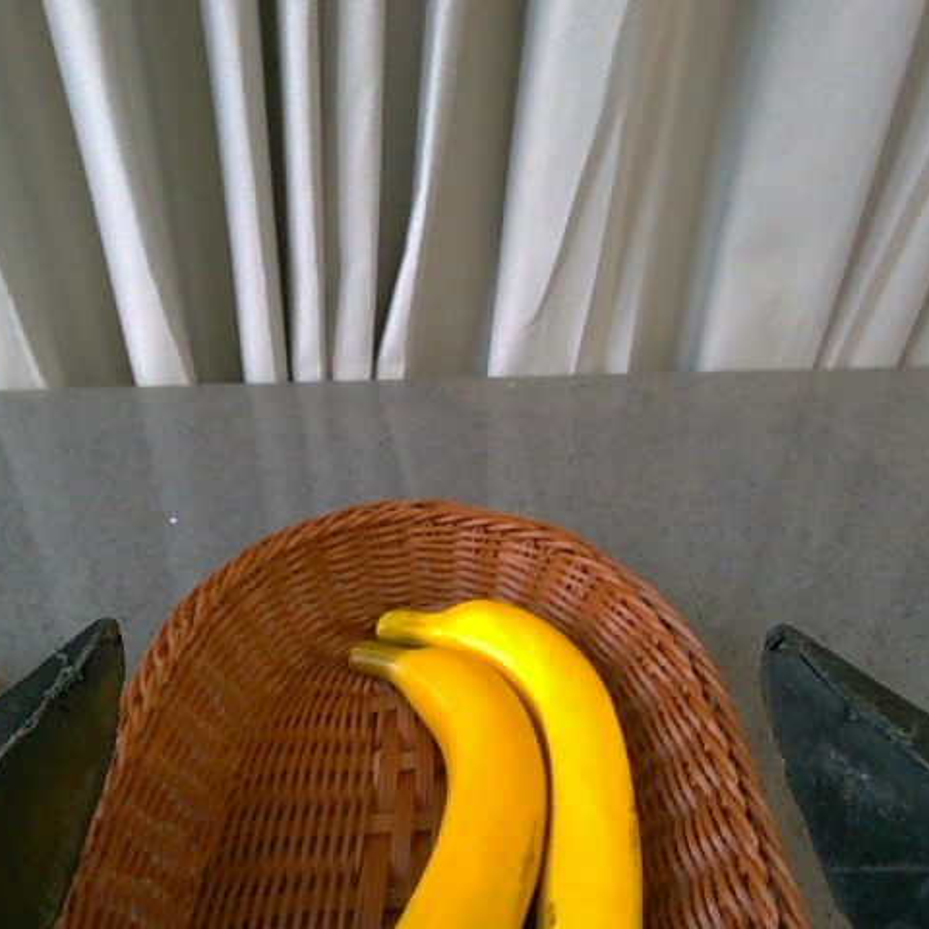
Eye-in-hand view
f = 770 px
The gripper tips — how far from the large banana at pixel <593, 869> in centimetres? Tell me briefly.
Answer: About 20.0 cm from the large banana at pixel <593, 869>.
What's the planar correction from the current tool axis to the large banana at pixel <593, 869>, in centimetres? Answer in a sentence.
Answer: To line the gripper up with the large banana at pixel <593, 869> in its own frame, it should move 6.3 cm to the right and 17.3 cm down.
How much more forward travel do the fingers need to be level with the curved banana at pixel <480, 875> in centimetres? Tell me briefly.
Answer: 7.4 cm in the pointing direction.
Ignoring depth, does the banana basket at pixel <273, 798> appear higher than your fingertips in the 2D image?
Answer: No.
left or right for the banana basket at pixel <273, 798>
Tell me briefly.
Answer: Looks like left.
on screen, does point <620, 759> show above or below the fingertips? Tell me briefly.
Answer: In the frame, point <620, 759> is below the fingertips.
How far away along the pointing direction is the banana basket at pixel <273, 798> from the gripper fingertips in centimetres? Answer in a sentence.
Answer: That'd be 13.9 cm.
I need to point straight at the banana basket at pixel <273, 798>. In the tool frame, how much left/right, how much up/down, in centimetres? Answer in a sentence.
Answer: In the end effector's frame, pointing the fingers straight at the banana basket at pixel <273, 798> calls for a shift of 5.3 cm to the left and 21.5 cm down.
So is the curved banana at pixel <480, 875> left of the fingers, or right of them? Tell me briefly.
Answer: Right.
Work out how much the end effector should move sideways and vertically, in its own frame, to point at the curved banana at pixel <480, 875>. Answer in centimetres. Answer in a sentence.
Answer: The in-plane displacement from the gripper axis to the curved banana at pixel <480, 875> amounts to 2.5 cm to the right and 16.8 cm down.
